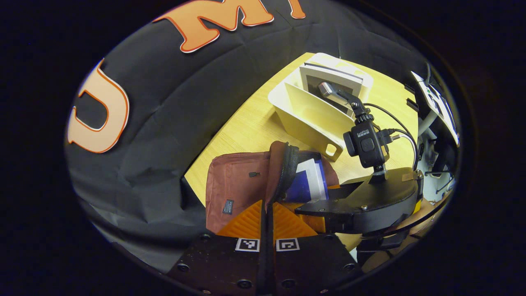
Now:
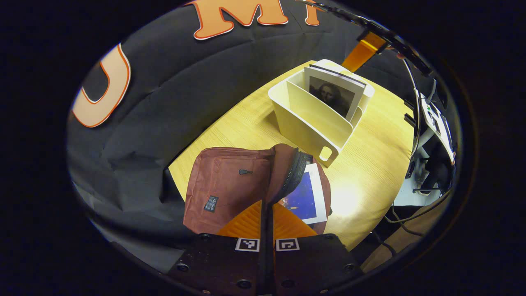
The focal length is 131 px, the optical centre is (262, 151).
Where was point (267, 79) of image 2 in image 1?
[265, 78]
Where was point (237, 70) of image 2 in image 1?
[234, 76]
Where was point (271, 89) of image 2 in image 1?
[270, 93]
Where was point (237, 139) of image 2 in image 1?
[246, 142]
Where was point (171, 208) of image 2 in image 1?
[192, 214]
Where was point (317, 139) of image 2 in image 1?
[320, 138]
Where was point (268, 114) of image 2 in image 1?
[271, 114]
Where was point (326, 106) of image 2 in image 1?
[326, 104]
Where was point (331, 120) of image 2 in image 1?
[333, 117]
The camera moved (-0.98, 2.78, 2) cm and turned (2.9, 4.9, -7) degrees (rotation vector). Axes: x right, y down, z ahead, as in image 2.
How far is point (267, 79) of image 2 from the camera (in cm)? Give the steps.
In image 1: (265, 78)
Lens distortion: too large to triangulate
Depth: about 56.8 cm
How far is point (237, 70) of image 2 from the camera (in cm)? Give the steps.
In image 1: (234, 76)
Lens distortion: too large to triangulate
Depth: about 37.4 cm
